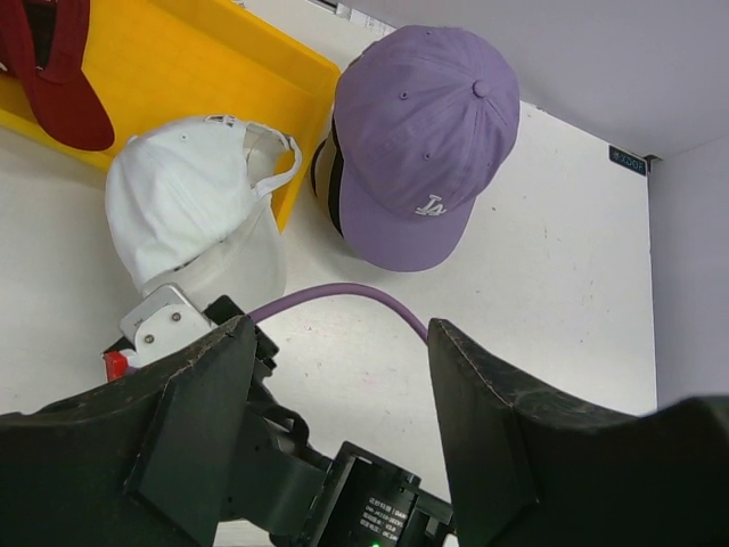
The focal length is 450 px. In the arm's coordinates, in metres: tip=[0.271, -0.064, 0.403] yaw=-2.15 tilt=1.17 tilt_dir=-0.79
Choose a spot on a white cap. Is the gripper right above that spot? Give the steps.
White cap: at (182, 205)
Where the gripper would land: (195, 366)
Error right in the picture ~ -0.038 m
Error up in the picture ~ 0.124 m
Picture right, in the arm's axes = (cos(yaw), sin(yaw)) = (cos(-2.15), sin(-2.15)) = (-0.547, -0.837)
Picture up, in the arm's axes = (-sin(yaw), cos(yaw)) = (0.837, -0.547)
Move = error right * picture right + error up * picture up = -0.038 * (-0.547, -0.837) + 0.124 * (0.837, -0.547) = (0.125, -0.036) m
New position = tip + move = (0.271, -0.064) + (0.125, -0.036) = (0.396, -0.100) m
Distance to move = sqrt(0.125**2 + (-0.036)**2) = 0.130 m
Lined up (within 0.02 m)? 0.130 >= 0.02, so no
